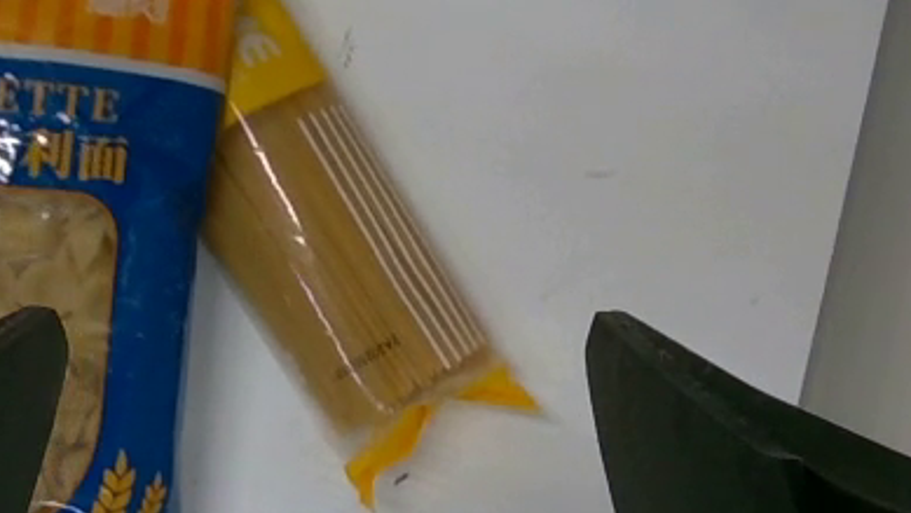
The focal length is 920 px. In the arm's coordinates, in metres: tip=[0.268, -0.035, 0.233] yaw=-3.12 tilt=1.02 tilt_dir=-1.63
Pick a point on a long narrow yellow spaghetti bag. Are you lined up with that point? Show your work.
Long narrow yellow spaghetti bag: pixel (314, 230)
Where the gripper would land, going straight down: (274, 339)
Offset right in the picture ≈ 0.013 m
Offset up in the picture ≈ 0.040 m
Picture right, in the arm's axes = (cos(yaw), sin(yaw)) = (cos(-3.12), sin(-3.12)) = (-1.000, -0.022)
Picture up, in the arm's axes = (-sin(yaw), cos(yaw)) = (0.022, -1.000)
Move = offset right × picture right + offset up × picture up = 0.013 × (-1.000, -0.022) + 0.040 × (0.022, -1.000) = (-0.012, -0.040) m
Target = tip + move = (0.268, -0.035) + (-0.012, -0.040) = (0.256, -0.075) m
Distance to move = √((-0.012)² + (-0.040)²) = 0.042 m
Lined up (within 0.02 m)? 0.042 ≥ 0.02, so no
